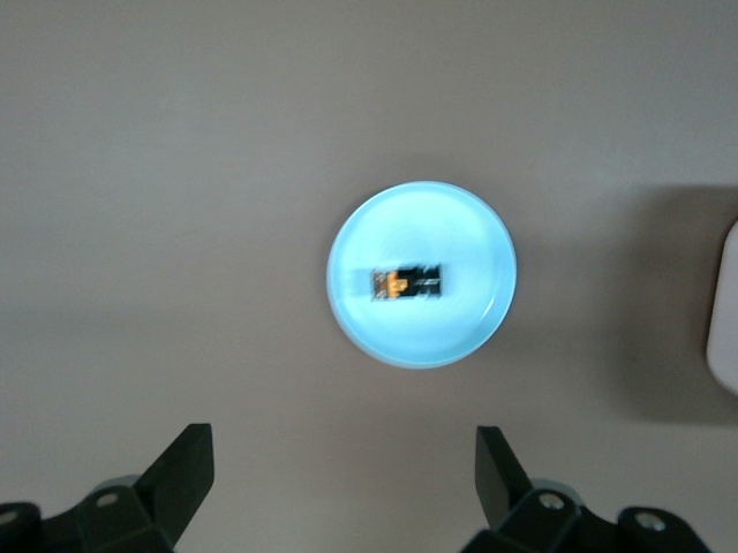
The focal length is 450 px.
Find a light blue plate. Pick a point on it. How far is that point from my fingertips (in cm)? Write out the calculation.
Where the fingertips would meet: pixel (344, 450), depth ≈ 16.4 cm
Light blue plate: pixel (416, 224), depth ≈ 44.7 cm
Forward = object depth - fingertip depth = 44.7 - 16.4 = 28.3 cm
Right of the fingertips ≈ 5.4 cm
Down from the fingertips ≈ -12.0 cm
Total distance = sqrt(forward^2 + right^2 + down^2) = sqrt(28.3^2 + 5.4^2 + (-12.0)^2) = 31.2 cm
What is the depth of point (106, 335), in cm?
47.4
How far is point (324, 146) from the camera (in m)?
0.444
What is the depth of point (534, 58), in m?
0.431
